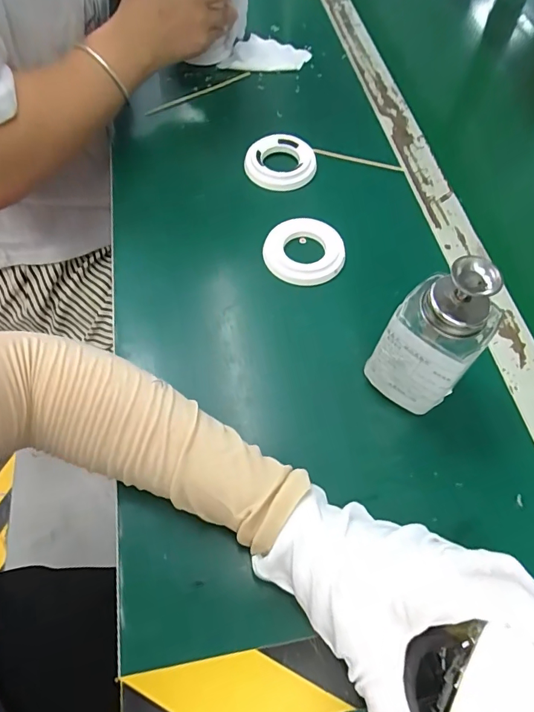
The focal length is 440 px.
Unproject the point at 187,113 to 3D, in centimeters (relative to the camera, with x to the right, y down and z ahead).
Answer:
(-9.5, -29.2, 53.2)

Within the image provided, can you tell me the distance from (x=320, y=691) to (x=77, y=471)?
947mm

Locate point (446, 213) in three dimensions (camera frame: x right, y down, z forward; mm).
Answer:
(178, -142, 440)

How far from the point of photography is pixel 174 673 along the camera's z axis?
0.253 meters

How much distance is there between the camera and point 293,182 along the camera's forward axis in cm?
45.3

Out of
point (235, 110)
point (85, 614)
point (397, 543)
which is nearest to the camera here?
point (397, 543)

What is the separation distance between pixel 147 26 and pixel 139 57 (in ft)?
0.094

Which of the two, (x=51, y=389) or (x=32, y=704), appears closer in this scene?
(x=51, y=389)

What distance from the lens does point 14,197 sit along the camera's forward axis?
415 mm

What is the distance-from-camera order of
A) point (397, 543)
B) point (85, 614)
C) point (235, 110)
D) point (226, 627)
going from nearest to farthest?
point (397, 543)
point (226, 627)
point (85, 614)
point (235, 110)

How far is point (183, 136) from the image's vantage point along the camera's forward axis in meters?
0.529

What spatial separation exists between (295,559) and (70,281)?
494mm

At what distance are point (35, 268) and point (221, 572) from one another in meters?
0.453

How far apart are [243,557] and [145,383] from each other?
0.127 meters

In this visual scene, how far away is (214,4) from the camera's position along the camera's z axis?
47.9 centimetres

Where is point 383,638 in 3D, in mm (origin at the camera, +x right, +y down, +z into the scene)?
(56, 136, 214)

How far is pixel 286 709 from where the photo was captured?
0.245 metres

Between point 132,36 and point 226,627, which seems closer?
point 226,627

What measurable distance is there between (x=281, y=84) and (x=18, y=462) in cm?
100.3

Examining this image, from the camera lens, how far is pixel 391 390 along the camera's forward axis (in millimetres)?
321

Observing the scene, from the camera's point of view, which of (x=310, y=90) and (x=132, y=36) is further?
(x=310, y=90)

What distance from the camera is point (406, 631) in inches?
8.35

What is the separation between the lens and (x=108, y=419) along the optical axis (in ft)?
0.874
